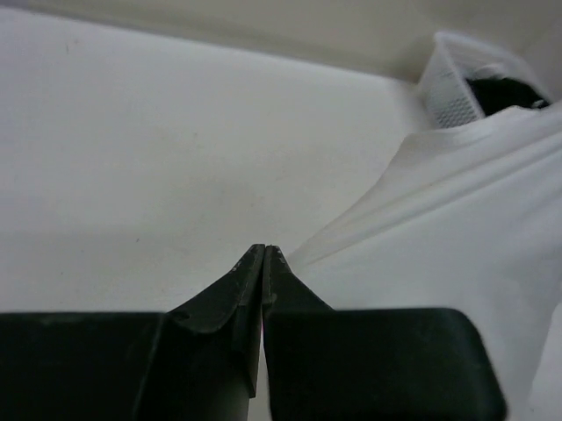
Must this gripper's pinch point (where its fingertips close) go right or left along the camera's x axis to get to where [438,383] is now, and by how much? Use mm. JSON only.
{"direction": "right", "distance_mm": 19}

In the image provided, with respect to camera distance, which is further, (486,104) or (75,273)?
(486,104)

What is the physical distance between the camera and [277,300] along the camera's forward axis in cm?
8.6

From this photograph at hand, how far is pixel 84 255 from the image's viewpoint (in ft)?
1.195

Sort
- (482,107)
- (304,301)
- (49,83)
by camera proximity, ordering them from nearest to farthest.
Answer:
(304,301)
(49,83)
(482,107)

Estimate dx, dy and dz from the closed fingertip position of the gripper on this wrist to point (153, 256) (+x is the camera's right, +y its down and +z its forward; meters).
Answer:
(-0.133, 0.030, 0.239)

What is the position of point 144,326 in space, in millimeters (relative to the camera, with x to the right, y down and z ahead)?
(-12, 11, 33)

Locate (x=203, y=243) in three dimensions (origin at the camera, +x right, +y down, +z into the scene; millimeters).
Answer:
(-87, 34, 417)

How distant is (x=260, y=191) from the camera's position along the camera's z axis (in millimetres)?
482

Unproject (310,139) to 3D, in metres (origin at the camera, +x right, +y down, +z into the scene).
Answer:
(0.060, -0.127, 0.569)

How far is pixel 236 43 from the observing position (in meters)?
0.618

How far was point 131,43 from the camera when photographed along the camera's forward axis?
0.540 m

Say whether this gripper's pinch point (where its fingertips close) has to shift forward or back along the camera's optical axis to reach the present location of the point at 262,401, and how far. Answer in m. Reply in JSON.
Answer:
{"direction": "back", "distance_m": 0.078}

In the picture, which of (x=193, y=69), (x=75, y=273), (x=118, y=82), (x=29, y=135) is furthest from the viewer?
(x=193, y=69)

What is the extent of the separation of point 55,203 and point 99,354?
0.418 meters

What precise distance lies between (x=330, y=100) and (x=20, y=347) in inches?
26.06

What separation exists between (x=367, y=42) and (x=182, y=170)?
1.529 ft

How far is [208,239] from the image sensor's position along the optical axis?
16.61 inches

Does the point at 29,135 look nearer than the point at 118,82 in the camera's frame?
Yes

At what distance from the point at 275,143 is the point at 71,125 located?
0.921 ft

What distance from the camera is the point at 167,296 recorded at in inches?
14.67

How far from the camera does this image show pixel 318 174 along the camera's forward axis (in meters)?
0.535

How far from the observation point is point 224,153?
49.5 centimetres

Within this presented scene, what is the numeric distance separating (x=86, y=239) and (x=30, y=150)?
13.5 cm

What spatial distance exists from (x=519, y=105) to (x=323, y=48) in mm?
381

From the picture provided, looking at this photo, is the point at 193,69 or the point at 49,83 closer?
the point at 49,83

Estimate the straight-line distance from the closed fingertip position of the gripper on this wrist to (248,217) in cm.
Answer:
30.8
